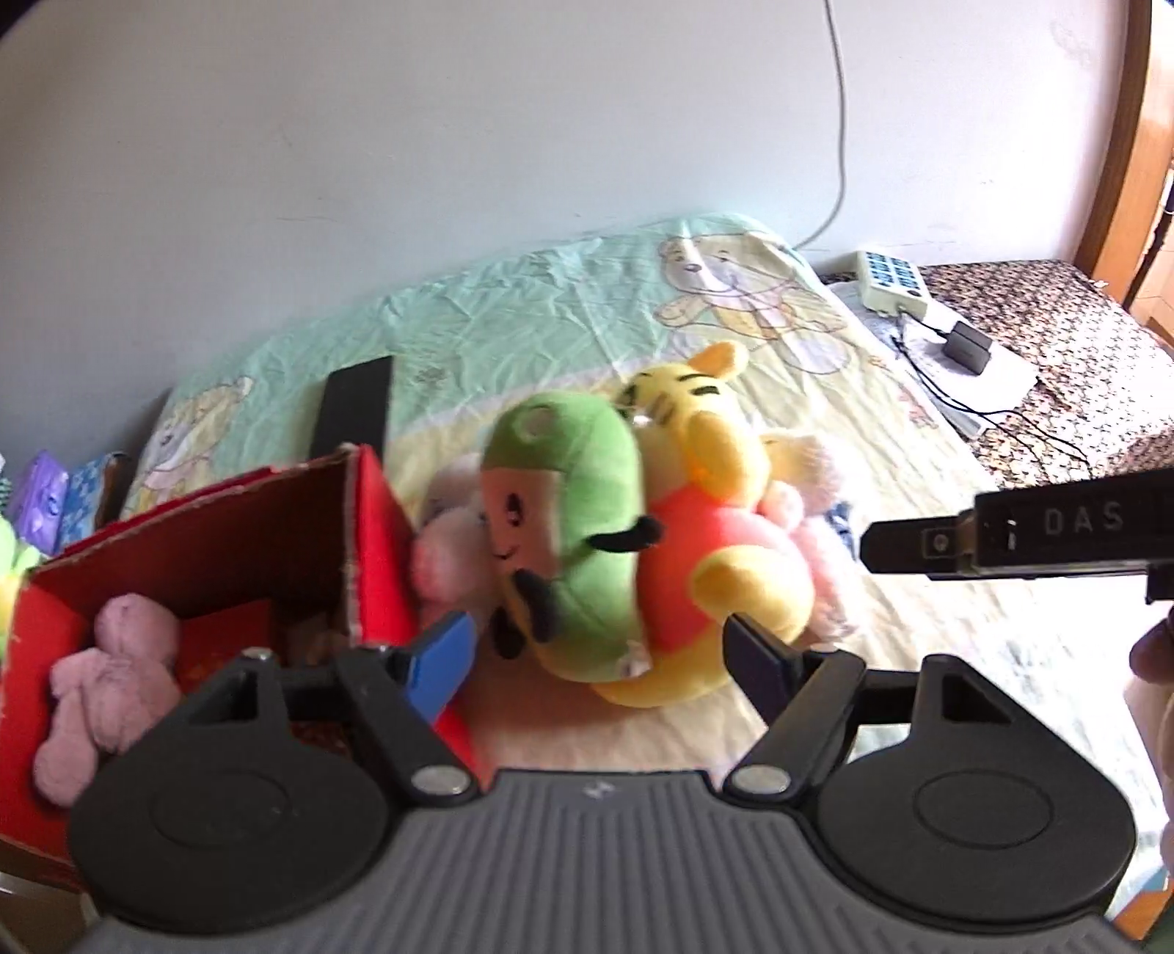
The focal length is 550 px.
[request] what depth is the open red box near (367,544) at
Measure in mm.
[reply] About 246 millimetres
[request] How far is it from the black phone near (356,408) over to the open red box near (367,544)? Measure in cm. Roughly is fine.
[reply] About 28 centimetres
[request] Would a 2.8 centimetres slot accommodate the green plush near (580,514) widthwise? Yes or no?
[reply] No
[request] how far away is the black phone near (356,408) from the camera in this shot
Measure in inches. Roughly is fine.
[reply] About 19 inches
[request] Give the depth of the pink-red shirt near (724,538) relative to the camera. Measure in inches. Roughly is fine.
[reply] About 9 inches
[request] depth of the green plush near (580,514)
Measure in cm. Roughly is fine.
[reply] About 21 centimetres
